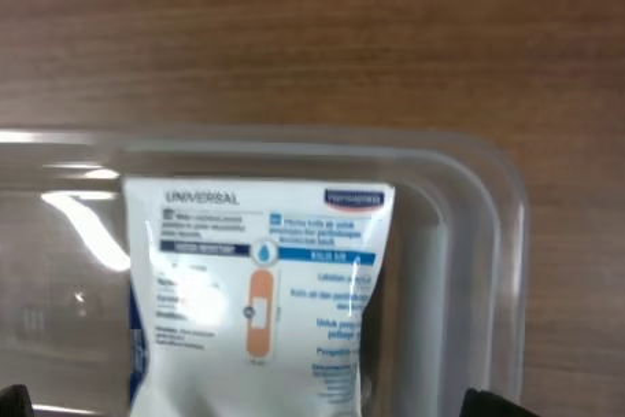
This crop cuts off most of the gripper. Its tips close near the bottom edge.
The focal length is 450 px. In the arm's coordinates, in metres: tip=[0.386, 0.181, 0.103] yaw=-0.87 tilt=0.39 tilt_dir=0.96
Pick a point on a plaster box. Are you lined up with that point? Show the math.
Plaster box: pixel (255, 302)
Going straight down, the gripper lands at: (268, 365)
Offset right in the picture ≈ -0.004 m
Offset up in the picture ≈ 0.017 m
Picture right, in the arm's axes = (cos(yaw), sin(yaw)) = (cos(-0.87), sin(-0.87)) = (0.645, -0.764)
Picture up, in the arm's axes = (-sin(yaw), cos(yaw)) = (0.764, 0.645)
Move = offset right × picture right + offset up × picture up = -0.004 × (0.645, -0.764) + 0.017 × (0.764, 0.645) = (0.010, 0.014) m
Target = tip + move = (0.386, 0.181) + (0.010, 0.014) = (0.396, 0.195) m
Length of the move = √(0.010² + 0.014²) = 0.017 m
Lined up (within 0.02 m)? 0.017 < 0.02, so yes
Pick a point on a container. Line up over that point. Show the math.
Container: pixel (481, 179)
Going straight down, the gripper lands at: (268, 365)
Offset right in the picture ≈ 0.087 m
Offset up in the picture ≈ 0.059 m
Picture right, in the arm's axes = (cos(yaw), sin(yaw)) = (cos(-0.87), sin(-0.87)) = (0.645, -0.764)
Picture up, in the arm's axes = (-sin(yaw), cos(yaw)) = (0.764, 0.645)
Move = offset right × picture right + offset up × picture up = 0.087 × (0.645, -0.764) + 0.059 × (0.764, 0.645) = (0.101, -0.028) m
Target = tip + move = (0.386, 0.181) + (0.101, -0.028) = (0.487, 0.153) m
Length of the move = √(0.101² + (-0.028)²) = 0.105 m
Lined up before moving (within 0.02 m)? 0.105 ≥ 0.02, so no
